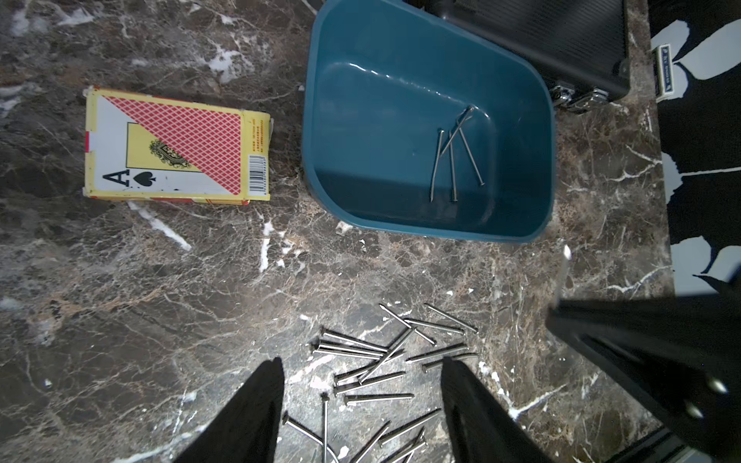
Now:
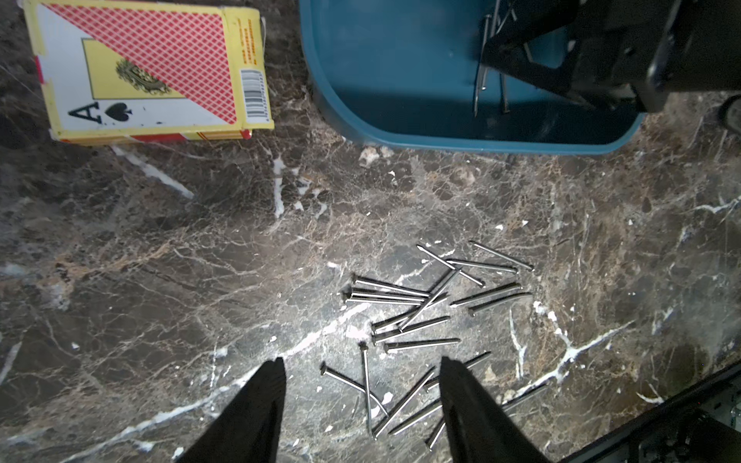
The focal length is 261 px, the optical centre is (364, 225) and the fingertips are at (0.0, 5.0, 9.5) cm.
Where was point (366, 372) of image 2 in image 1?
[325, 424]
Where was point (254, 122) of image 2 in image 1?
[254, 194]
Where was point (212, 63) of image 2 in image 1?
[227, 148]
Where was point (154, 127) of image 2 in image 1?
[171, 192]
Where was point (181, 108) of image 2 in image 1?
[197, 179]
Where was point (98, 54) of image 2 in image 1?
[137, 134]
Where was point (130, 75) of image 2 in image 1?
[160, 152]
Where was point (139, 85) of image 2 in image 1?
[166, 159]
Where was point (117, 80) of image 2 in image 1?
[148, 155]
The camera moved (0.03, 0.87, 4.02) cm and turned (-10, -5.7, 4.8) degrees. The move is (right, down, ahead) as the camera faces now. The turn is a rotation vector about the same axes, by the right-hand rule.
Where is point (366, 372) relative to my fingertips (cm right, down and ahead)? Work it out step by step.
In image 1: (325, 424)
Lens distortion: small, but non-square pixels can throw off triangulation
Depth ≈ 20.7 cm
Right of the camera ≈ 0.2 cm
Down from the camera ≈ 11.0 cm
From the fingertips = (right, down, depth) - fingertips = (0.2, 11.0, 20.7) - (0.0, 5.0, 9.5) = (0.2, 6.0, 11.2) cm
Between the fingers? no
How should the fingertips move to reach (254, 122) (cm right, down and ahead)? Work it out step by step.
In image 1: (254, 194)
Lens distortion: small, but non-square pixels can throw off triangulation
Depth ≈ 15.7 cm
Right of the camera ≈ -6.6 cm
Down from the camera ≈ -5.8 cm
From the fingertips = (right, down, depth) - fingertips = (-6.6, -5.8, 15.7) - (0.0, 5.0, 9.5) = (-6.6, -10.8, 6.2) cm
Between the fingers? no
